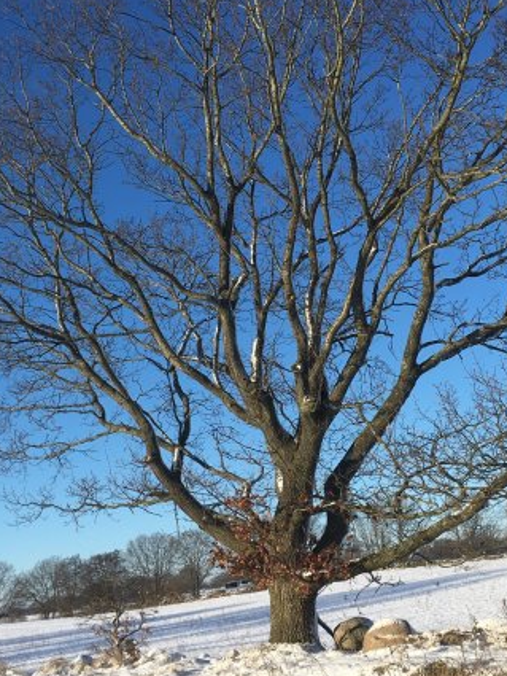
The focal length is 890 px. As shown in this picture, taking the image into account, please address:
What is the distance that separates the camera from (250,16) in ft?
35.1

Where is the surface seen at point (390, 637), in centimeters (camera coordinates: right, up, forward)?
(175, -382, 1121)

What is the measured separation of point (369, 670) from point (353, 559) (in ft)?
8.97

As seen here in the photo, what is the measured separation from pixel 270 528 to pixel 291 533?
254 mm

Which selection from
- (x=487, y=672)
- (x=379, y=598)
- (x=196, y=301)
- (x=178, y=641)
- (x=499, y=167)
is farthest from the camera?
(x=379, y=598)

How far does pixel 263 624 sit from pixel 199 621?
19.2 ft

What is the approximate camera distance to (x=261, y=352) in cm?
1127

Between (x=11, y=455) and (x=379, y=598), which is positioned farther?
(x=379, y=598)

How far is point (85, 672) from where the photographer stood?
11541mm

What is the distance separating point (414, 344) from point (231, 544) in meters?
3.34

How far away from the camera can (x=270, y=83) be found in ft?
35.2

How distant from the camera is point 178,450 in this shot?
453 inches

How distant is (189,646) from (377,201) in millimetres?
14420

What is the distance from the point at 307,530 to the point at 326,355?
2.18 meters

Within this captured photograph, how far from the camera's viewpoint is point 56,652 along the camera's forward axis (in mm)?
25894

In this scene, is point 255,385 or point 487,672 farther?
point 255,385

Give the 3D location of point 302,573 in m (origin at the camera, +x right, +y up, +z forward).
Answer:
(0.59, -2.82, 10.56)

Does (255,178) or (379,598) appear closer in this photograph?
(255,178)

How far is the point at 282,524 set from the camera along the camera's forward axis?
34.8 feet

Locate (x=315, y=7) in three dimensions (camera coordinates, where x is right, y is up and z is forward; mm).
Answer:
(743, 3942, 10683)

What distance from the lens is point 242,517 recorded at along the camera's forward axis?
10.7 metres

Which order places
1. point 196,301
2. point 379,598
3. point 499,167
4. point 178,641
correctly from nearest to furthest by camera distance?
1. point 499,167
2. point 196,301
3. point 178,641
4. point 379,598

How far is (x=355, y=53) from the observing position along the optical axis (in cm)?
1080
